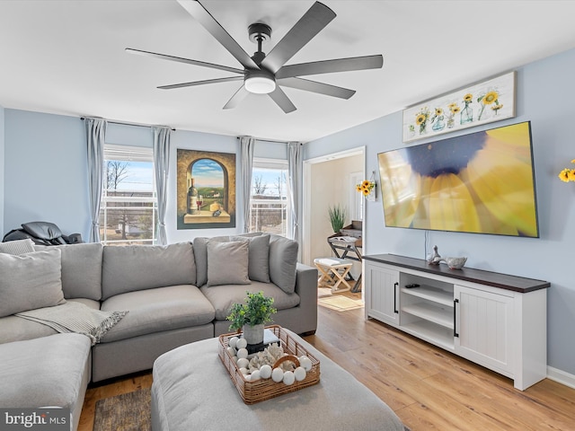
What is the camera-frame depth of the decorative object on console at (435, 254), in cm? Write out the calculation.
Edges: (432, 247), (440, 263)
Real size across the line of sight ≈ 17.8 cm
Size in the image = √((440 − 432)² + (263 − 247)²) = 18 px
Focal length ≈ 310 px
Depth = focal length × real size ÷ size in the image = 310 × 17.8 ÷ 18 = 306.6 cm
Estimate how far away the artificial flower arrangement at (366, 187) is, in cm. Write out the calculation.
Edges: (355, 186), (375, 186)
Real size across the line of sight ≈ 24.7 cm
Size in the image = 375 − 355 = 20 px
Depth = focal length × real size ÷ size in the image = 310 × 24.7 ÷ 20 = 382.9 cm
